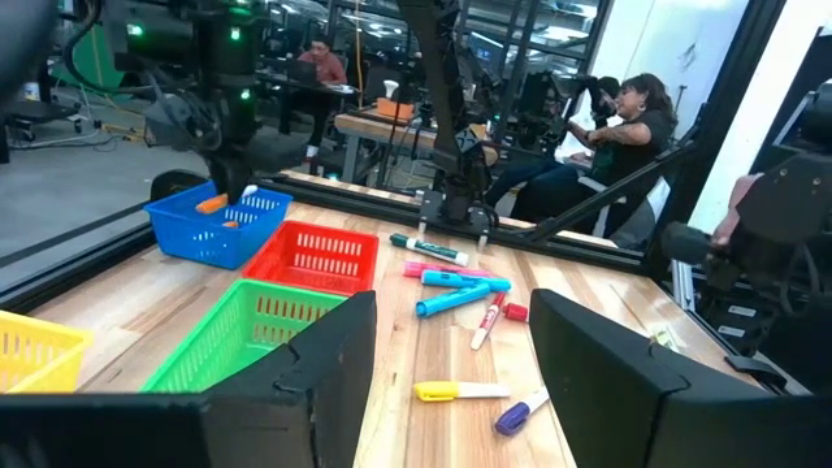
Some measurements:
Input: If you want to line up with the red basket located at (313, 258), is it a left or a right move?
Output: Left
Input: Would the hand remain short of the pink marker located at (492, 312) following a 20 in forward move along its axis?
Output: Nope
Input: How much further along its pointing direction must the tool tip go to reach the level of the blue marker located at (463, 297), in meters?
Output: About 0.352 m
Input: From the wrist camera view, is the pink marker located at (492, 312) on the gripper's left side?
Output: Nope
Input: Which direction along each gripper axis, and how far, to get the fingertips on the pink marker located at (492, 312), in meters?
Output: Right by 0.074 m, down by 0.194 m, forward by 0.336 m
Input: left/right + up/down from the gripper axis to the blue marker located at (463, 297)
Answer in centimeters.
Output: Right by 4.2 cm, down by 18.2 cm
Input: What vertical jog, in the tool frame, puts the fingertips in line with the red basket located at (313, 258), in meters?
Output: Down by 0.141 m
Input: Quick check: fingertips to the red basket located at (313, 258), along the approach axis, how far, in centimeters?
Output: About 37.4 cm
